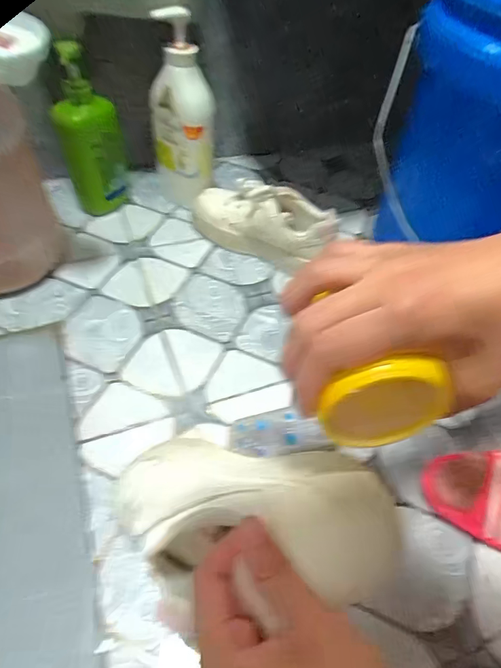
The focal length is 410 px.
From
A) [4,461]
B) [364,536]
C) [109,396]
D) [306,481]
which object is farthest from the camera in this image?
[109,396]

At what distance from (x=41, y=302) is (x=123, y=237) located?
178mm

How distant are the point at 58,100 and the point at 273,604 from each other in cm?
67.8

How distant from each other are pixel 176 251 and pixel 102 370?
24.4 centimetres

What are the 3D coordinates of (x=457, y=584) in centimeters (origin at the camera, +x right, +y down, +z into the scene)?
(19.3, 23.4, 38.0)

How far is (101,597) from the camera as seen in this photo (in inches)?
13.97

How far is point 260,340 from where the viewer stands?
1.825 ft

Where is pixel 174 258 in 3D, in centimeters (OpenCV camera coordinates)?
(-12.1, -11.9, 64.7)

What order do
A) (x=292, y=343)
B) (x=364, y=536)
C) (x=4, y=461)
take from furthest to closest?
1. (x=4, y=461)
2. (x=364, y=536)
3. (x=292, y=343)

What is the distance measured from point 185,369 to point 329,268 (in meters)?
0.353

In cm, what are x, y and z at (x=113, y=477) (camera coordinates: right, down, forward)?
(-14.1, 14.7, 41.9)

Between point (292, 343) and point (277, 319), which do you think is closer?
point (292, 343)

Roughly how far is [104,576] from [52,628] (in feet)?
0.167

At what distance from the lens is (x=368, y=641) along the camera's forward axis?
0.165 m

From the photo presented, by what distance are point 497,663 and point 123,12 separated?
0.816m

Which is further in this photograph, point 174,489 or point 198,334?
point 198,334

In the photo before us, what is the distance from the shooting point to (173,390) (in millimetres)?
492

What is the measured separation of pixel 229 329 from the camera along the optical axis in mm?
562

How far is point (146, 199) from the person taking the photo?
0.740 metres

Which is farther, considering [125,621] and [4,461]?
[4,461]

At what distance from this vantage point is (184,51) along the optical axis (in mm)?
578

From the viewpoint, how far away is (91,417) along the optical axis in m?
0.462

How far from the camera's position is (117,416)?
1.524ft
